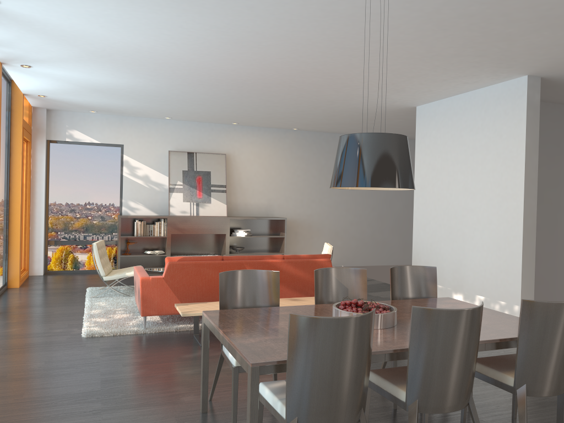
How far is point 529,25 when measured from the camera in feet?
14.4

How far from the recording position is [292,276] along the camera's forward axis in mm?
5962

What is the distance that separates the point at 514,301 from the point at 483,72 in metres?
2.88

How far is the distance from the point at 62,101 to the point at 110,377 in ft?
19.4

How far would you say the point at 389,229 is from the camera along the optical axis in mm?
12075

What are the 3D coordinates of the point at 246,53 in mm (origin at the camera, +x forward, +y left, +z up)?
(5461, 397, 1717)

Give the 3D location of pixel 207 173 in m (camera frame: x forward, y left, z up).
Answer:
(10.23, 1.55, 0.71)

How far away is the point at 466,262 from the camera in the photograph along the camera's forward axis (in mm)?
6986

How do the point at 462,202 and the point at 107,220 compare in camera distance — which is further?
the point at 107,220

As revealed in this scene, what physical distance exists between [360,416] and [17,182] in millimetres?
7284

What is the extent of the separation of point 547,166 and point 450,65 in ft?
9.95

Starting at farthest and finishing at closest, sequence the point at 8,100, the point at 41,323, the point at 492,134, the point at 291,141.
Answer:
the point at 291,141, the point at 8,100, the point at 492,134, the point at 41,323

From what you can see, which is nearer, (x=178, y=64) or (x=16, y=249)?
(x=178, y=64)

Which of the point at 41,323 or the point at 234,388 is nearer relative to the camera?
the point at 234,388

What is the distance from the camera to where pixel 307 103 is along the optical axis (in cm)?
810

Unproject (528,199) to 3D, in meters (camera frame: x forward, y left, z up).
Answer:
(6.09, -3.07, 0.10)

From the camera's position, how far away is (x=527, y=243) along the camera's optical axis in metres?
6.10

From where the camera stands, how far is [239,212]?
1071cm

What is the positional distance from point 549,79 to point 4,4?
6134 millimetres

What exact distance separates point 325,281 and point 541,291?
5210 millimetres

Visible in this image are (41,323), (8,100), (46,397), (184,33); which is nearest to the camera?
(46,397)

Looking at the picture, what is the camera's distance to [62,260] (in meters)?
9.54

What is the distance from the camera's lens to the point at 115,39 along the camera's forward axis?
5097 millimetres
